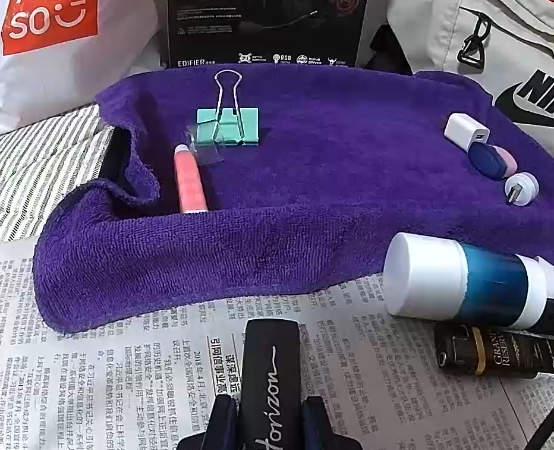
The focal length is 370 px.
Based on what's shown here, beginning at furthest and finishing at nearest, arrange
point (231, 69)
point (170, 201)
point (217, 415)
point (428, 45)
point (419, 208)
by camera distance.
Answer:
point (428, 45) → point (231, 69) → point (170, 201) → point (419, 208) → point (217, 415)

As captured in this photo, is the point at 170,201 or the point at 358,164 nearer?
the point at 170,201

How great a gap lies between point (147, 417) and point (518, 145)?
350 millimetres

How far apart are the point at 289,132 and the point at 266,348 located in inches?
7.11

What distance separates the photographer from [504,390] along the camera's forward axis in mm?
127

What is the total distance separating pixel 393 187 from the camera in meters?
0.22

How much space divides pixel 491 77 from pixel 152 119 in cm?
33.6

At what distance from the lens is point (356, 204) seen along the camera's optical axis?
149 millimetres

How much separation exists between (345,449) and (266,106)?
0.877 feet

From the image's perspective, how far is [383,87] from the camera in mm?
319

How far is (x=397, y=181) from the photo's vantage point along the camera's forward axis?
23.0 centimetres

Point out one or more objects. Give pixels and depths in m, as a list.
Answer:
- black Horizon stick [268, 431]: 0.099 m
- newspaper [47, 378]: 0.115 m

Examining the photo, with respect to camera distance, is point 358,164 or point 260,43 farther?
point 260,43

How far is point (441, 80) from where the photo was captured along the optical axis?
13.41 inches

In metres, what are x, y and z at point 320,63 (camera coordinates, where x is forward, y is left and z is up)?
(0.397, -0.050, 0.191)

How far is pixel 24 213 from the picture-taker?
0.20 metres

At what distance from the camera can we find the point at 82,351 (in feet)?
0.42

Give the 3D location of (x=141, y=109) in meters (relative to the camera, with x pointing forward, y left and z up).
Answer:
(0.242, 0.094, 0.087)
